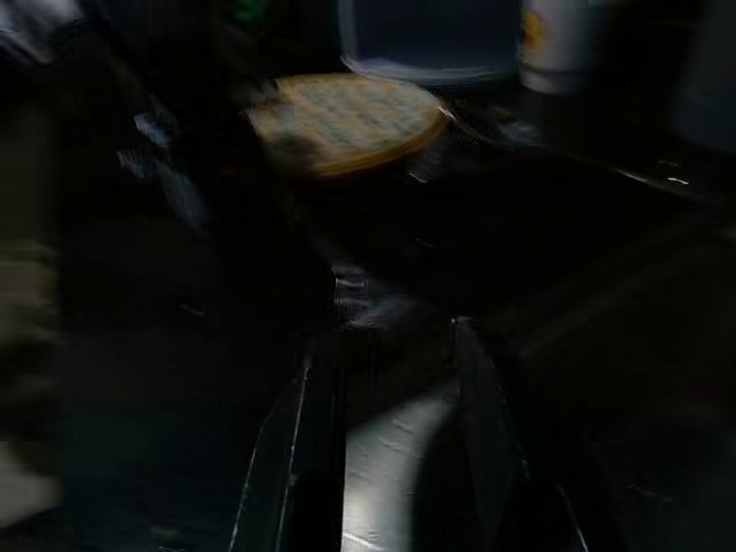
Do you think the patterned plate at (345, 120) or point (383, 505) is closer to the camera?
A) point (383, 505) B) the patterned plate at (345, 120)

A)

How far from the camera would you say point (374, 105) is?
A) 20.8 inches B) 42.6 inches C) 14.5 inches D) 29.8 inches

C)

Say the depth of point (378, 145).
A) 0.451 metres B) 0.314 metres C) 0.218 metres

B)

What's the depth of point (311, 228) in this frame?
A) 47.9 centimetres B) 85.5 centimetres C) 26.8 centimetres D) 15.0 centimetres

C)

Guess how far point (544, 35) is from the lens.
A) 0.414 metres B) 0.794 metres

A)

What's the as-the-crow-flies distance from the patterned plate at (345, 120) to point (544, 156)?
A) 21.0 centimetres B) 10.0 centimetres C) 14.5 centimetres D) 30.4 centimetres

C)

